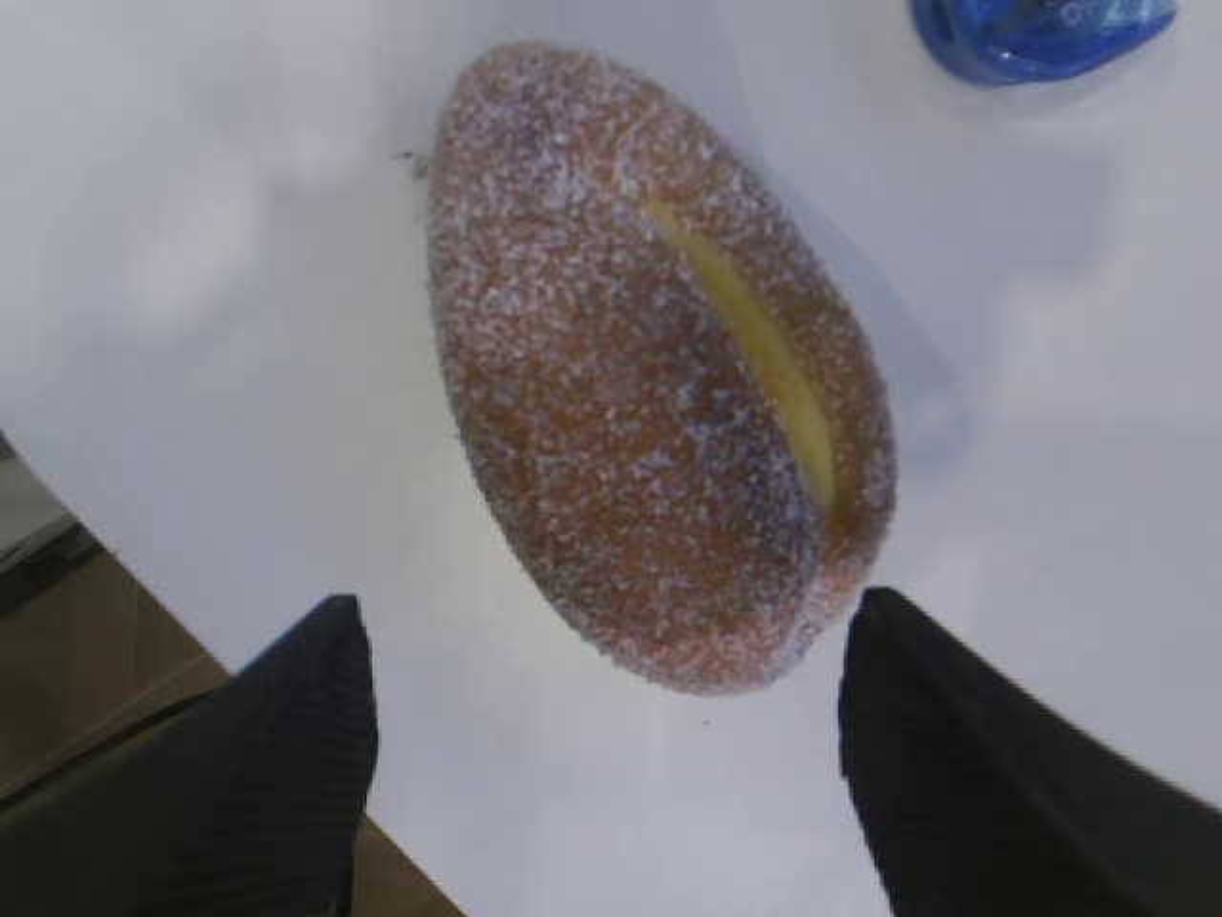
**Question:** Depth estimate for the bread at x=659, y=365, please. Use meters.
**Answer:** The camera is 0.124 m from the bread at x=659, y=365.

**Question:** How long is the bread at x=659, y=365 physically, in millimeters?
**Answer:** Approximately 104 mm.

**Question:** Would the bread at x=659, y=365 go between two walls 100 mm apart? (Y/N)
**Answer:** Y

